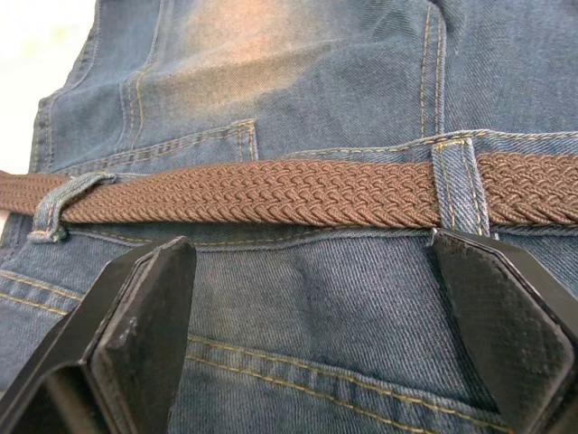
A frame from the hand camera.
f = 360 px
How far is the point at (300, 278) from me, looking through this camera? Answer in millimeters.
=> 111
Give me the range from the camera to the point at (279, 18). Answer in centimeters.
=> 19.2
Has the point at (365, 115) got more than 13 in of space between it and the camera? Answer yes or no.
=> No
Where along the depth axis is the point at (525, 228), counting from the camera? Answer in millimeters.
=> 98
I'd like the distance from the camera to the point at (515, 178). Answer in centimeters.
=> 10.1
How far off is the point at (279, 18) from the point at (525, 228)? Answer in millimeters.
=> 162
